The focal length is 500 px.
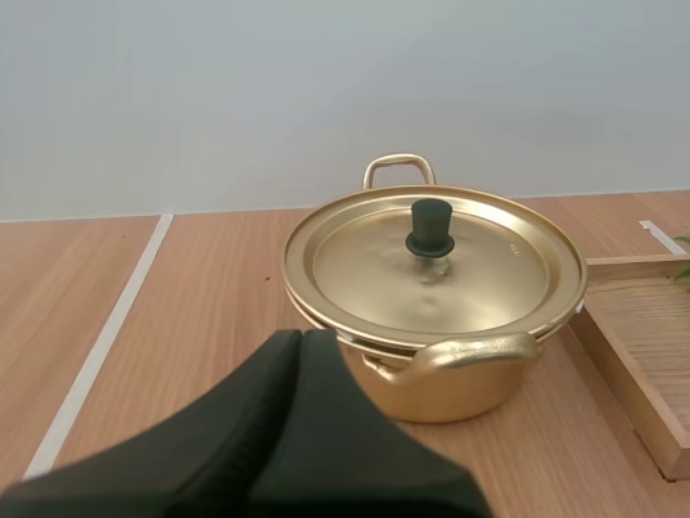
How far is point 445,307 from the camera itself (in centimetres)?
24.8

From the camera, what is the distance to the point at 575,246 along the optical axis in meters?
0.285

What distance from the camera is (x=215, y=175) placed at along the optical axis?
469 mm

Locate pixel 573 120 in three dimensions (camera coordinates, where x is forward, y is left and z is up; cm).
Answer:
(45.3, -21.4, 13.0)

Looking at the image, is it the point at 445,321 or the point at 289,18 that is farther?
the point at 289,18

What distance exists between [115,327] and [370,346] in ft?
0.690

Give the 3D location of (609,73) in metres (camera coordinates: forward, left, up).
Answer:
(0.431, -0.237, 0.166)

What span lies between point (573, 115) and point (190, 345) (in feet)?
1.264

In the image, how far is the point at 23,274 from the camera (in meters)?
0.410

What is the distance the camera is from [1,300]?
15.03 inches

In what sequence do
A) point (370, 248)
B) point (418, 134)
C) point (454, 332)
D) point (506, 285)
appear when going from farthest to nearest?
point (418, 134) > point (370, 248) > point (506, 285) > point (454, 332)

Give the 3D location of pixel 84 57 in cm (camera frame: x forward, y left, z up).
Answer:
(40.6, 21.1, 16.4)

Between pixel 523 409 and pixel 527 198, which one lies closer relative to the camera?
pixel 523 409

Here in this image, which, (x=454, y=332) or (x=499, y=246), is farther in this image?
(x=499, y=246)

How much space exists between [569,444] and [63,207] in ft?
1.529

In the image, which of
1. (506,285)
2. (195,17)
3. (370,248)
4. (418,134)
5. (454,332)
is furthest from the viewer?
(418,134)

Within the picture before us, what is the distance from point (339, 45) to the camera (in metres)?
0.408

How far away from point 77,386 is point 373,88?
0.316 metres

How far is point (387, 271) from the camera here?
0.892ft

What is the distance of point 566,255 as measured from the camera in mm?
279

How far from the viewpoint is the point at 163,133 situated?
444 mm

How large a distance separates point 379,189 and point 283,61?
0.501 feet

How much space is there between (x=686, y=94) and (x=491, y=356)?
0.406 meters
